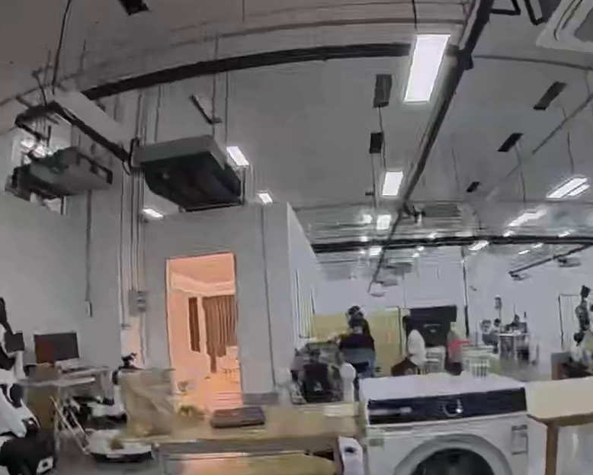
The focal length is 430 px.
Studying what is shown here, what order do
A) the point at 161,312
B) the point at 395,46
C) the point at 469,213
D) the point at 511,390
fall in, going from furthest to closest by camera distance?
the point at 469,213 → the point at 161,312 → the point at 395,46 → the point at 511,390

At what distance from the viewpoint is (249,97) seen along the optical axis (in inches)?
292.87

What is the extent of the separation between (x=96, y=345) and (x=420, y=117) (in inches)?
275.05

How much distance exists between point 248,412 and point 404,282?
6974mm

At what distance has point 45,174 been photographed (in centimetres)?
520.6

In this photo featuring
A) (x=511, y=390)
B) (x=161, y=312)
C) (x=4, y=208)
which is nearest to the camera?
(x=511, y=390)

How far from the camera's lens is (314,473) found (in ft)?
5.705

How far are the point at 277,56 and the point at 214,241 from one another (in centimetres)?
333.3

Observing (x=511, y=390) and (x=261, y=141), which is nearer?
(x=511, y=390)

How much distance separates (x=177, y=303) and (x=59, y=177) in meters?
2.690

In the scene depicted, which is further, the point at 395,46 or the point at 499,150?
the point at 499,150

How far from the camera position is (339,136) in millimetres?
8901

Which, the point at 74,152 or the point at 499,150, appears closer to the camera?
the point at 74,152

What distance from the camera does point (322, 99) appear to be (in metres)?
7.637

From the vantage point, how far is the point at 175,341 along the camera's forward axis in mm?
6617

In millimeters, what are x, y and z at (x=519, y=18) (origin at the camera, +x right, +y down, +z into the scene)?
(2889, -3200, 5108)

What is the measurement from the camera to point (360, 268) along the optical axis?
853.8cm

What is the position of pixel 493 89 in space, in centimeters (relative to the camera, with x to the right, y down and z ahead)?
(335.5, -278.4, 703.3)

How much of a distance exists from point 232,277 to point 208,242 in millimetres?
686

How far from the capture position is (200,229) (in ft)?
21.862

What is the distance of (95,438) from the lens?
3.399 metres

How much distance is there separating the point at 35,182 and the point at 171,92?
109.01 inches

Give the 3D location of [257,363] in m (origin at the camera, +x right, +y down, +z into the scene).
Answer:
(-0.597, 1.827, 6.182)
